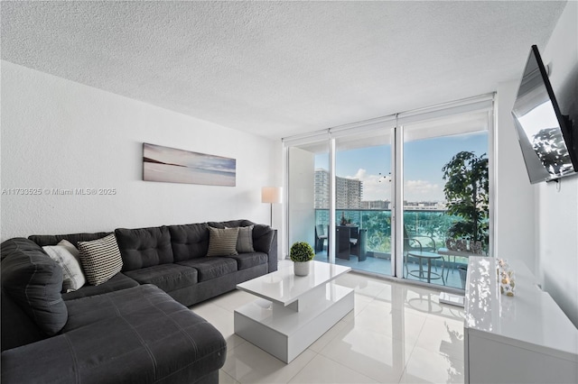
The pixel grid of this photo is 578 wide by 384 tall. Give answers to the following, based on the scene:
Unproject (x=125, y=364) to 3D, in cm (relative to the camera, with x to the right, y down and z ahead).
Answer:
(-77, 82, 114)

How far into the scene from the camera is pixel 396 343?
2.04 meters

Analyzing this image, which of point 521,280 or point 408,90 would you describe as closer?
point 521,280

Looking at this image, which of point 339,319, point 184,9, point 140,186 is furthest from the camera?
point 140,186

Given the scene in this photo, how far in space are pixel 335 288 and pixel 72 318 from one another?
2.26m

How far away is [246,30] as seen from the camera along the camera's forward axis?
1841mm

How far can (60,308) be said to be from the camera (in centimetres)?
144

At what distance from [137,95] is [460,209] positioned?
439 centimetres

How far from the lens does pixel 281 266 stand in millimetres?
4461

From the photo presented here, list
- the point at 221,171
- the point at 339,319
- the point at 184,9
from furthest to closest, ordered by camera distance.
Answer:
the point at 221,171 → the point at 339,319 → the point at 184,9

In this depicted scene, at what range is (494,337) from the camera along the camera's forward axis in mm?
1073

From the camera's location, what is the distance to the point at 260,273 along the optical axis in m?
3.53

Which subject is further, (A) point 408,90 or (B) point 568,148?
(A) point 408,90

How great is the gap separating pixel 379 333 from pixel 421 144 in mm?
2654

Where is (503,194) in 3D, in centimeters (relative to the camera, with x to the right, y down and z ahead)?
(238, 3, 269)

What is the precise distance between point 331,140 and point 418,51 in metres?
2.37

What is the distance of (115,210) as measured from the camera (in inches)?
116

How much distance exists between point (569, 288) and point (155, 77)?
3.77 metres

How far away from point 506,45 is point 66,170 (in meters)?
4.32

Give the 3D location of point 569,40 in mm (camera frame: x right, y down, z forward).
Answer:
(1780, -966, 1538)

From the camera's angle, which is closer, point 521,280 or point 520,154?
point 521,280

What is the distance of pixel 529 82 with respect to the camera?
1.49 m

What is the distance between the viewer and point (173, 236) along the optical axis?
126 inches
